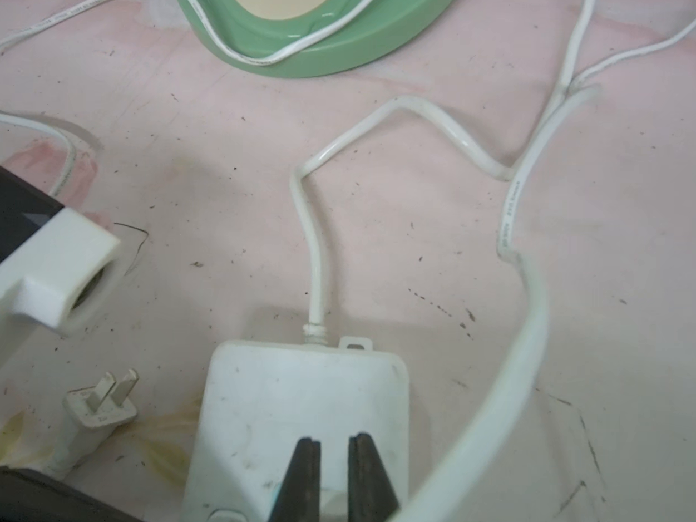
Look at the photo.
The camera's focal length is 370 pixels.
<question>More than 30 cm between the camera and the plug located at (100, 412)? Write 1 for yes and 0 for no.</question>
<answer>0</answer>
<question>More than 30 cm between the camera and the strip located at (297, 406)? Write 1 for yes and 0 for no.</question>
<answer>0</answer>
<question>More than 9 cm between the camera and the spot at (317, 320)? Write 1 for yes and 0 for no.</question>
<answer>1</answer>
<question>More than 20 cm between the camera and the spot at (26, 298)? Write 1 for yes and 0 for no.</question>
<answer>0</answer>
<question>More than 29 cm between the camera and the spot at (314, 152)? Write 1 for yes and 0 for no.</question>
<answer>0</answer>
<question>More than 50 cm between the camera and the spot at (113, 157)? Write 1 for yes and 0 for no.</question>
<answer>0</answer>
